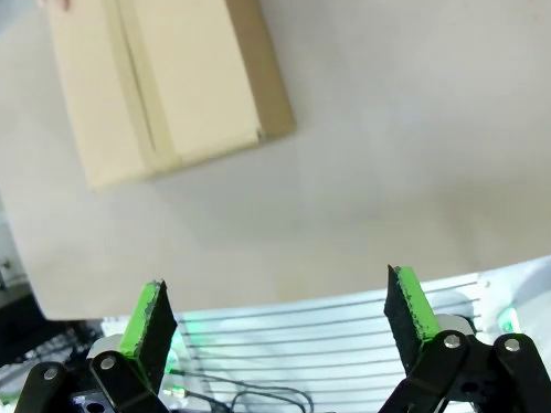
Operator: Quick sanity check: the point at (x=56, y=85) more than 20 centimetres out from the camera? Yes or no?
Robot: Yes.
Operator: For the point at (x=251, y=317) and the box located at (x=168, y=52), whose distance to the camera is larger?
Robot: The point at (x=251, y=317).
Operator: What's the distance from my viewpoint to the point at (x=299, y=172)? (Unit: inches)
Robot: 19.0 inches.
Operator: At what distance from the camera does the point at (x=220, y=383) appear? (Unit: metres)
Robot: 0.793 metres.
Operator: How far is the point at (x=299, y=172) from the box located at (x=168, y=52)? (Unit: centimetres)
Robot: 20.7 centimetres.
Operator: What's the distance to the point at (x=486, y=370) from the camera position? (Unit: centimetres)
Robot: 9.1 centimetres.
